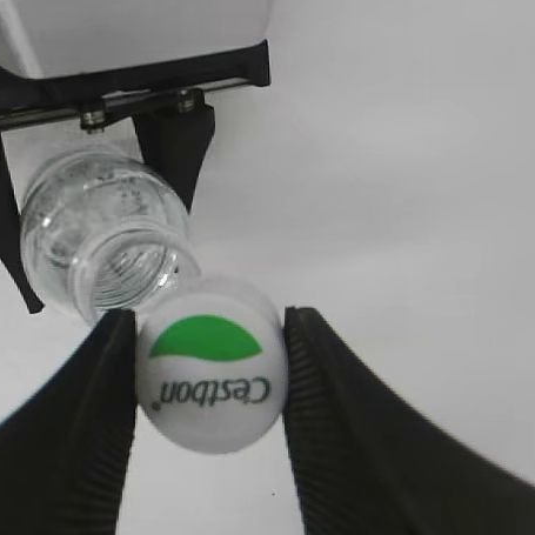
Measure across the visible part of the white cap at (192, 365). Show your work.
Physical span ≈ 2.7 cm
Opposite edges: (136, 365), (286, 365)
Span in pixels = 286 - 136 = 150 px
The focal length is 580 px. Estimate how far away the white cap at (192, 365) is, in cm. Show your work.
Distance from the camera = focal length · physical span / span in pixels = 580 · 2.7 / 150 = 10.4 cm
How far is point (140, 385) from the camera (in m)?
0.106
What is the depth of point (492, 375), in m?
0.368
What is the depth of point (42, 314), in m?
0.305
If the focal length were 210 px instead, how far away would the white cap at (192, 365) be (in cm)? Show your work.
Distance from the camera = focal length · physical span / span in pixels = 210 · 2.7 / 150 = 3.8 cm
